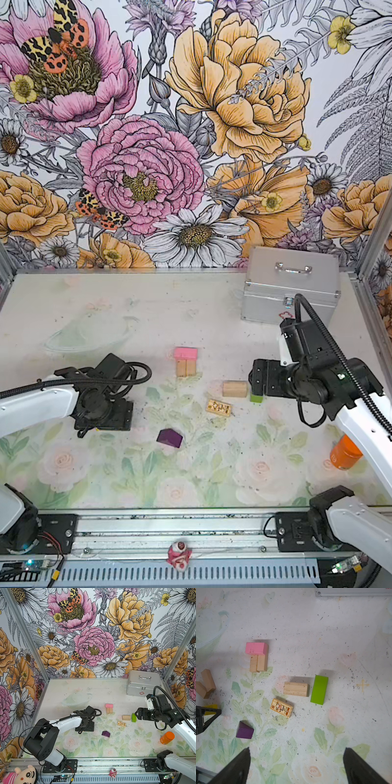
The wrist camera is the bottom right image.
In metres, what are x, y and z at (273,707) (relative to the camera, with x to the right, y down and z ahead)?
(-0.055, 0.054, 0.294)

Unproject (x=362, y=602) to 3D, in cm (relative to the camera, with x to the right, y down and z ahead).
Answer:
(16.4, -18.4, 26.6)

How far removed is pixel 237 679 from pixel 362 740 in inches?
15.05

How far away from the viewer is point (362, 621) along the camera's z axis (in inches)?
10.28

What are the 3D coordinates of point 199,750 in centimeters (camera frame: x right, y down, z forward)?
(-33.0, 21.2, 38.3)

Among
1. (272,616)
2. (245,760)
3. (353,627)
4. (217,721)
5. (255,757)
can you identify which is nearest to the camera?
(245,760)

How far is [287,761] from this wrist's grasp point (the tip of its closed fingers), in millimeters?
231

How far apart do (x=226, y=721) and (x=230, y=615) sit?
33.7cm

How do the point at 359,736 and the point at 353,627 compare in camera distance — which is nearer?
the point at 359,736

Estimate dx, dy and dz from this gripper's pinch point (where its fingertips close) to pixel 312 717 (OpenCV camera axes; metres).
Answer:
(0.046, 0.020, 0.180)

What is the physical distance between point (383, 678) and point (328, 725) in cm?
15.4

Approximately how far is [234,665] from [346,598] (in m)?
0.37

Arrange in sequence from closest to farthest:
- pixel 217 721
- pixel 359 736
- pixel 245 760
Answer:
1. pixel 245 760
2. pixel 359 736
3. pixel 217 721

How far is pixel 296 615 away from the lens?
1.046ft

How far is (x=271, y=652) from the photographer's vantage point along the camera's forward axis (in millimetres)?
331

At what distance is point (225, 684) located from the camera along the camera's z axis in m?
0.37

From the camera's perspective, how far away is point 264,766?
0.982 ft

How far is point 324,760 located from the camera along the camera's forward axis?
0.25 metres

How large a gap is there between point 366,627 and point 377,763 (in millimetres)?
281

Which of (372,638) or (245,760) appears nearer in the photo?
(245,760)

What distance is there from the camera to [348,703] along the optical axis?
25.0 centimetres

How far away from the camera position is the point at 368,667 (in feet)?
0.81

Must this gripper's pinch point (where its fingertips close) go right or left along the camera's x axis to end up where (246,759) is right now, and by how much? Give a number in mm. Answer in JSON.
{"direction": "left", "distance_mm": 38}

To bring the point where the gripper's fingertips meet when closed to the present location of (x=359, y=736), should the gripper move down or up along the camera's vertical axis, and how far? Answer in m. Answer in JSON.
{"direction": "down", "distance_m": 0.050}

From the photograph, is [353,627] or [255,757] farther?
[255,757]

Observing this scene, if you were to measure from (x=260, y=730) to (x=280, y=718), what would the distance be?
0.07 m

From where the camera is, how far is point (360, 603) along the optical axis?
267 millimetres
